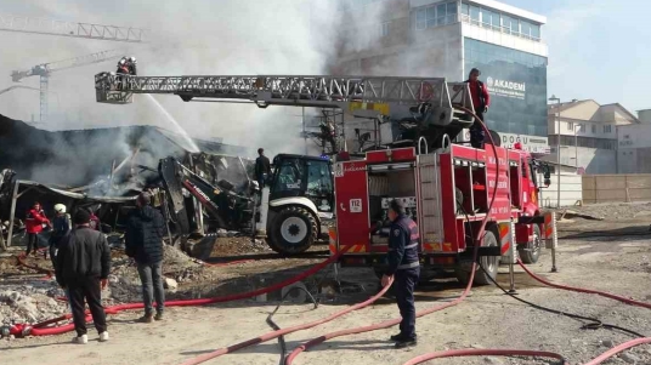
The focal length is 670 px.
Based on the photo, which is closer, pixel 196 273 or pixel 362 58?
pixel 196 273

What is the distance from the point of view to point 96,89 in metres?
18.2

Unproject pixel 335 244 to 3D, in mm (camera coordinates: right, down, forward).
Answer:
(152, 887, 9621)

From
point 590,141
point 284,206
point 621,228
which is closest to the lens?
point 284,206

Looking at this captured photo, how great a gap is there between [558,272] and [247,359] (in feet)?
23.8

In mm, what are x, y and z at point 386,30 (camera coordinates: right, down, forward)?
(3851, -9524, 41558)

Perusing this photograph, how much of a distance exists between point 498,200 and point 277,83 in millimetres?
6725

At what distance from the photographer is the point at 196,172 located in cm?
1777

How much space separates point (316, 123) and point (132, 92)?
17.4 meters

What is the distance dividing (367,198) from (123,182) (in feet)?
31.1

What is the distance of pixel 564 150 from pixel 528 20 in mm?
12190

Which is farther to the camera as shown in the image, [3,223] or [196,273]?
[3,223]

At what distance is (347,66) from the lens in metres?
37.9

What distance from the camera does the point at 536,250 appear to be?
12906 mm

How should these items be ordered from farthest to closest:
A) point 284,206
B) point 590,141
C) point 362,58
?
point 590,141
point 362,58
point 284,206

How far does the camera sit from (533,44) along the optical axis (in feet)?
160

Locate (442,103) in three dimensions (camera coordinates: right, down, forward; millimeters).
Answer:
(2161, -1455, 12200)

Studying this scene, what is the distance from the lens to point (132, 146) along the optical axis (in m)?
18.2

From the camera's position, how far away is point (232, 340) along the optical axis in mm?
7031

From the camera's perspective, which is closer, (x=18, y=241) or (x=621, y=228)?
(x=18, y=241)

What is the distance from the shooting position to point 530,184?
42.0ft

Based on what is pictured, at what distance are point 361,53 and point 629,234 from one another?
74.3 ft

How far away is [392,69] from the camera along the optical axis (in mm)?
39710
